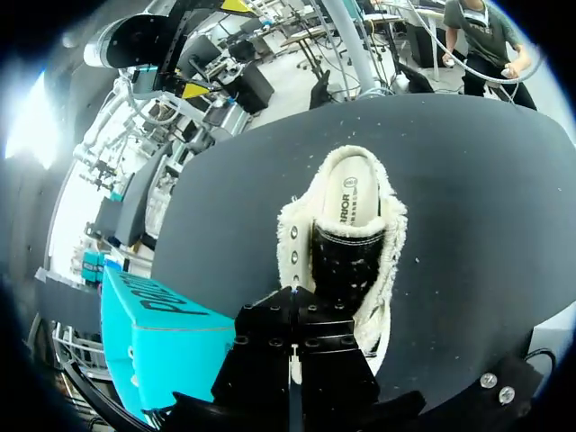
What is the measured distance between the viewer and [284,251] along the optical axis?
0.429 feet

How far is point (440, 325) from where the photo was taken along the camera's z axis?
0.126m

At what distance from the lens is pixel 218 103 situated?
6.097ft

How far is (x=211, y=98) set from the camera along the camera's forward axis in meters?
2.235

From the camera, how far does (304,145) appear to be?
0.298 meters

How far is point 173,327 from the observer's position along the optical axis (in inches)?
5.51

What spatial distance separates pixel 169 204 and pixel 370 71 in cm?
110.2

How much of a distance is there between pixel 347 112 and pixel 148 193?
1.117m

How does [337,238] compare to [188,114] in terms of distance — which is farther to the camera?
[188,114]

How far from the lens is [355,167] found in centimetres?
19.3

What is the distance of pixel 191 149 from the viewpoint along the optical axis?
201.0 cm

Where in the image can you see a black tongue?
[347,261]

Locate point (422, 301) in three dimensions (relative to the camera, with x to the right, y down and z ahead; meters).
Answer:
(0.130, 0.082, 0.146)

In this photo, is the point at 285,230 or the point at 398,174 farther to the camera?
the point at 398,174

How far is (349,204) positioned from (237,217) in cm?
19.7

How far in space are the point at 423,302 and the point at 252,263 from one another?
0.224 metres

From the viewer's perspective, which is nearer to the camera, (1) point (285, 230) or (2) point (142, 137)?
(1) point (285, 230)

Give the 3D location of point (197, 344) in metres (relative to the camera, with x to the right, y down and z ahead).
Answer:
(-0.103, 0.133, 0.154)
